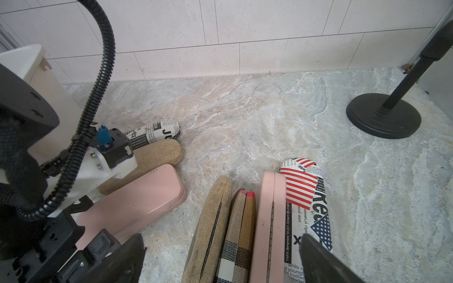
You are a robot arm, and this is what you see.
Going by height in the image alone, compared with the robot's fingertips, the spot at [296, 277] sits lower.
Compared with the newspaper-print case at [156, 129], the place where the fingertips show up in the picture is lower.
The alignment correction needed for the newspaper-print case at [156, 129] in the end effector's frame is 5.3 in to the left and 1.0 in down.
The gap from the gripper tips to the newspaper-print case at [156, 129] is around 11.2 in.
